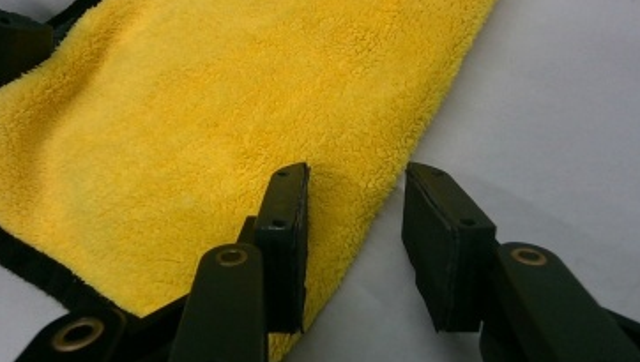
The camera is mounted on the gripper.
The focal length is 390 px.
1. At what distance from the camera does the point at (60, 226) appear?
around 10.8 cm
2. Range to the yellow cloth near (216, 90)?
around 12.6 cm
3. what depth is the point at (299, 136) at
around 10.9 cm
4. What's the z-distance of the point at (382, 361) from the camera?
around 9.9 cm
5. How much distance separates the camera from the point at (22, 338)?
around 12.1 cm
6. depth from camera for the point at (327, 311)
around 10.7 cm
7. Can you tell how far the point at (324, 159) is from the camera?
around 10.3 cm
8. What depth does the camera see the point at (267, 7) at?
around 14.0 cm
